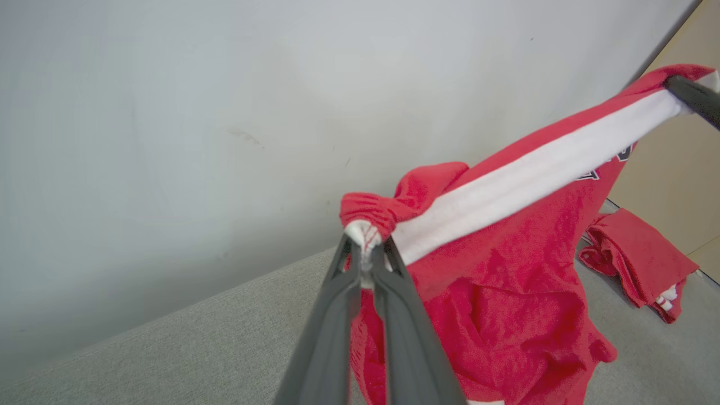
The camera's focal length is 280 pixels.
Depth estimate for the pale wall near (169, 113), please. 10.2 in.
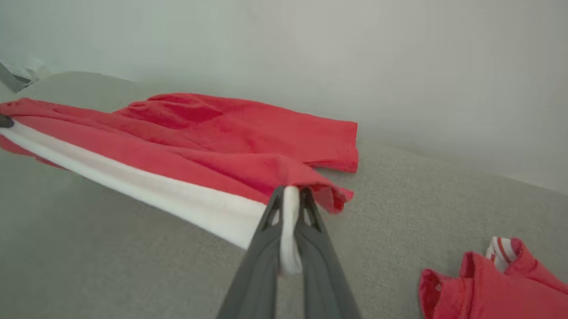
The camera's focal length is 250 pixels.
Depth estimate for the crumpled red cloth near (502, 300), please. 7.2 in.
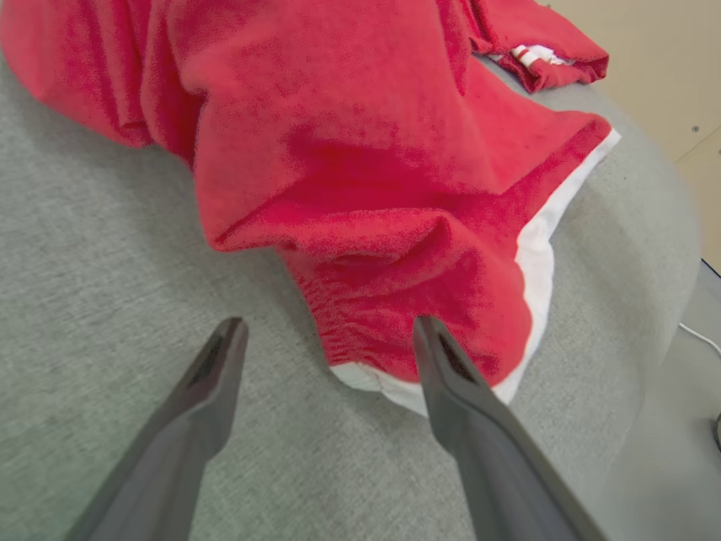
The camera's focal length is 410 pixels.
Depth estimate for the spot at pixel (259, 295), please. 5.3 in.
